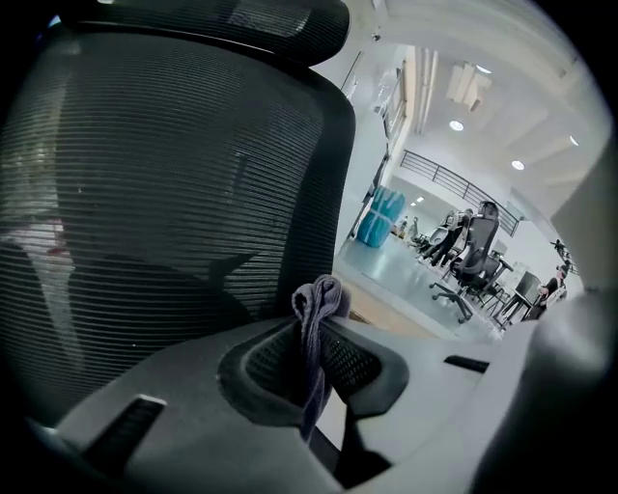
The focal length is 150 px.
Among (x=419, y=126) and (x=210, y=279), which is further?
(x=419, y=126)

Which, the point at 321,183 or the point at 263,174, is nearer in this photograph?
the point at 263,174

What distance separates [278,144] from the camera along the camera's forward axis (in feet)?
0.482

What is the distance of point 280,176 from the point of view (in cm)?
15.2

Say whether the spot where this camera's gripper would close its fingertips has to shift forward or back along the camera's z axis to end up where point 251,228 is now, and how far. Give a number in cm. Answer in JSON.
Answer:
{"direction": "forward", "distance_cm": 3.0}

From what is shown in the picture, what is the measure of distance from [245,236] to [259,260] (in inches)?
1.06

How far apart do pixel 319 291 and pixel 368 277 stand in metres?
1.273

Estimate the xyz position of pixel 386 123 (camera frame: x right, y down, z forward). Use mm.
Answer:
(1948, -2975, 2716)

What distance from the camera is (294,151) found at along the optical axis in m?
0.157

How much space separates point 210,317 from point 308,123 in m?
0.255

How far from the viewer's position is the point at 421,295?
1.308 metres

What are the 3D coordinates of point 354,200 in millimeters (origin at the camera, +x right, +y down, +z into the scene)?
(342, -317, 998)

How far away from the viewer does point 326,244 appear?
6.63 inches

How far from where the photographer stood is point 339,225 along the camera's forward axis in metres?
0.979

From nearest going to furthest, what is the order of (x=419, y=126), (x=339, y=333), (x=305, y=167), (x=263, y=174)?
(x=339, y=333) < (x=263, y=174) < (x=305, y=167) < (x=419, y=126)

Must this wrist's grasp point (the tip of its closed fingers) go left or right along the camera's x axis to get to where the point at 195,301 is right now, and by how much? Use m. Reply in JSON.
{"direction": "left", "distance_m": 0.114}

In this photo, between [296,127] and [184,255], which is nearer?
[184,255]

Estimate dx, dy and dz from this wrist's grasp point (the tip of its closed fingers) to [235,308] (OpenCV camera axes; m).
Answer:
(-0.079, 0.010, 0.020)

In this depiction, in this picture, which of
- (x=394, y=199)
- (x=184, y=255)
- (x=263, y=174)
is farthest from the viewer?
(x=394, y=199)

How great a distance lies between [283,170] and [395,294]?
1370 millimetres

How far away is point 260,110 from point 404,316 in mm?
1470

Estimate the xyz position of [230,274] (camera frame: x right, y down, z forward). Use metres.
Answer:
(-0.075, 0.029, 0.132)

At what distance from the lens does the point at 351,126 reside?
7.02 inches

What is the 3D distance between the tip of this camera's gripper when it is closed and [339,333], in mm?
33

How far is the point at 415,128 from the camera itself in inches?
178.08

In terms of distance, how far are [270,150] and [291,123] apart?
0.049 m

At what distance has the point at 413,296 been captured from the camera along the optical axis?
1233mm
